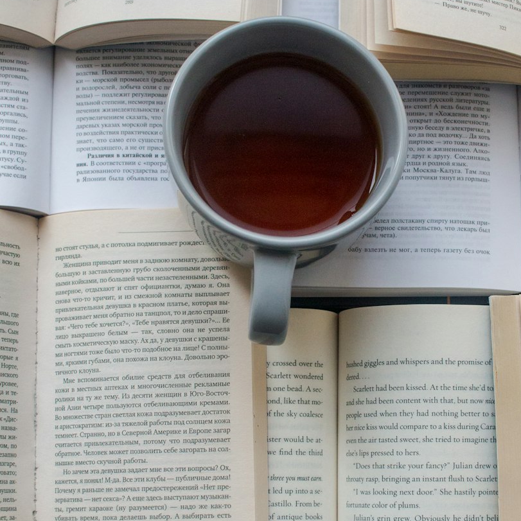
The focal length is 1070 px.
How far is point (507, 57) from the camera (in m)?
0.463
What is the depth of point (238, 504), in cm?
45.2
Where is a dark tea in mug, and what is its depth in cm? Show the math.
Position in the image: (282, 144)
Edge pixels: (185, 128), (379, 162)
Size in pixels = sqrt((379 - 185)^2 + (162 - 128)^2) = 197 px
Actual size ≈ 8.1 cm
Distance from the camera = focal length * actual size / size in pixels = 1070 * 8.1 / 197 = 44.0 cm
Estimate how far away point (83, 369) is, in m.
0.463
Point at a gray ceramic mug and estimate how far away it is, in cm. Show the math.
Position in the image: (278, 247)
Edge pixels: (264, 341), (295, 19)
Size in pixels = sqrt((295 - 264)^2 + (341 - 19)^2) = 323 px
Actual size ≈ 12.7 cm
Distance from the camera = focal length * actual size / size in pixels = 1070 * 12.7 / 323 = 42.1 cm
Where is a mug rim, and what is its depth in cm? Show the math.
Position in the image: (266, 237)
Edge pixels: (169, 90), (393, 191)
Size in pixels = sqrt((393 - 169)^2 + (191 - 90)^2) = 246 px
Actual size ≈ 9.4 cm
Distance from the camera = focal length * actual size / size in pixels = 1070 * 9.4 / 246 = 40.9 cm
